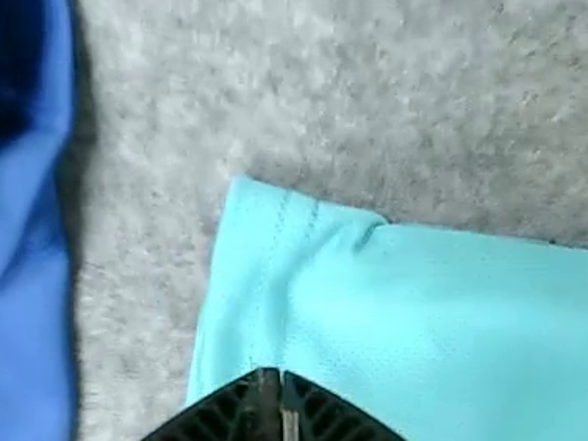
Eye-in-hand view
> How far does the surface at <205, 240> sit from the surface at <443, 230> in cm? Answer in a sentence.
Measured in 3D, the distance from the surface at <443, 230> to the surface at <205, 240> is 5.8 cm.
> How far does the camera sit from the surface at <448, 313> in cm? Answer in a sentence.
Seen from the camera, the surface at <448, 313> lies at a depth of 16.9 cm.
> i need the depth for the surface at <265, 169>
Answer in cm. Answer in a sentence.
The scene depth at the surface at <265, 169> is 16.8 cm.
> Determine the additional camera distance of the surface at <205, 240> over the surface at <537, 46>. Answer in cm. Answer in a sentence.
The depth of the surface at <205, 240> exceeds that of the surface at <537, 46> by 2.3 cm.
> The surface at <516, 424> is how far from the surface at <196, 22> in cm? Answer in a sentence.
The estimated distance from the surface at <516, 424> to the surface at <196, 22> is 12.3 cm.
